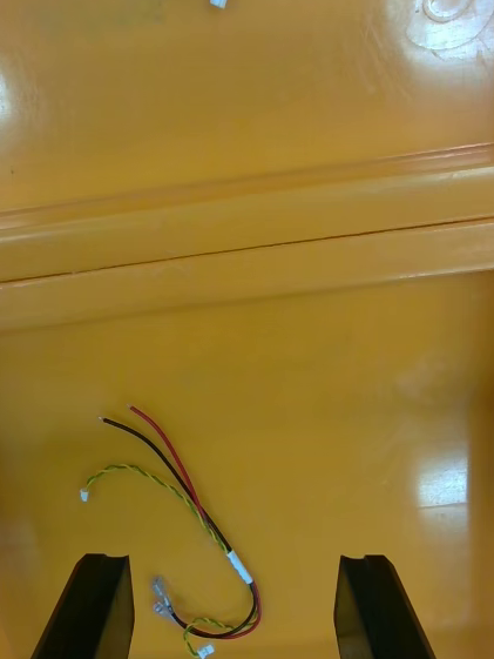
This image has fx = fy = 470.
(1) How far into the scene is point <487, 450>, counting from the camera, in cm? Use a full sentence.
Solution: The photo places point <487, 450> at a depth of 23.5 centimetres.
(2) Estimate the distance from the camera to point <193, 165>. Measure in cm. Use a full sentence.
Solution: The estimated depth of point <193, 165> from the camera is 19.2 centimetres.
(3) What distance separates point <329, 357> from the camera, in cm? Use a full sentence.
Solution: Relative to the camera, point <329, 357> sits at a depth of 21.8 centimetres.
(4) Compute the depth of point <452, 224> in camera coordinates. Measure in cm. Use a full sentence.
Solution: In this image, the depth of point <452, 224> is roughly 13.8 centimetres.
(5) is the camera less than 13 centimetres away from point <298, 318>
Solution: no
(6) Please identify which of point <406, 419> and point <170, 83> is nearest the camera. Use a full sentence.
Solution: Of point <406, 419> and point <170, 83>, nearest the camera position is point <170, 83>.
(7) How far is point <406, 419> from point <487, 450>, in cm? Use a full sentence.
Solution: The direct distance between point <406, 419> and point <487, 450> works out to 4.7 centimetres.
(8) What's the as-the-crow-flies distance from point <193, 165> to point <170, 83>, in cm? Use a full sentence.
Solution: The straight-line distance between point <193, 165> and point <170, 83> is 3.1 centimetres.
